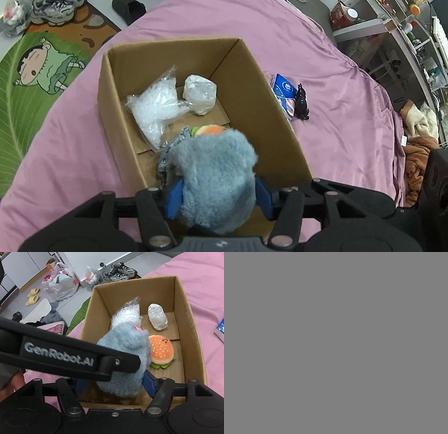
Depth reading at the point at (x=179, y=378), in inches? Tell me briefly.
Estimated at 8.0 in.

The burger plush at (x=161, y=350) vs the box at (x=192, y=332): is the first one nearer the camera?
no

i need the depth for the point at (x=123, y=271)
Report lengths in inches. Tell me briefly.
Its depth is about 40.6 in.

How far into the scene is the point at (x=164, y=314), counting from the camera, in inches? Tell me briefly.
9.0 in, roughly.

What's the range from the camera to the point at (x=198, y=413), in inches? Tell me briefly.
Around 1.9 in.

